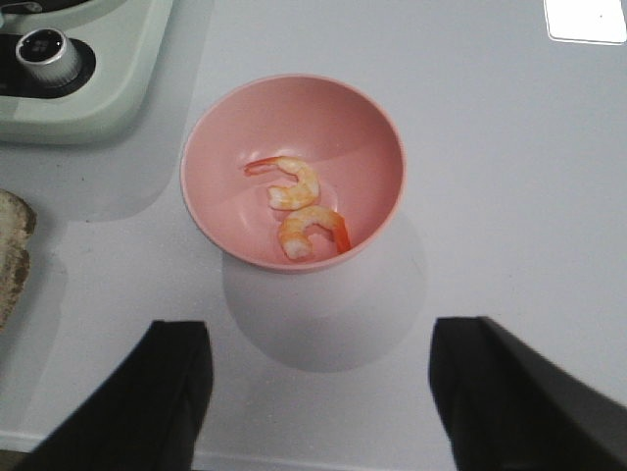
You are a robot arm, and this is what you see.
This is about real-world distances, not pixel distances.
Q1. Any idea how far point (231,184) is from point (96,400)?
A1. 10.1 inches

Q2. Any idea how far point (369,304) is from point (375,345)?
A2. 1.0 inches

Q3. Any idea how far point (85,435) is from point (513,65)?
A3. 16.1 inches

Q4. What distance is point (96,400) from the camera at?
A4. 3.2 inches

Q5. Of point (513,65) and point (375,345), which sits deeper in the scene?
A5. Point (513,65)

Q6. Give me the range from the camera to point (231,184).
A6. 13.0 inches

Q7. How far does the camera sit from point (369,304)?
A7. 12.3 inches

Q8. Is the distance from the camera to point (85,435) greater than the distance to point (287,438)?
A8. No

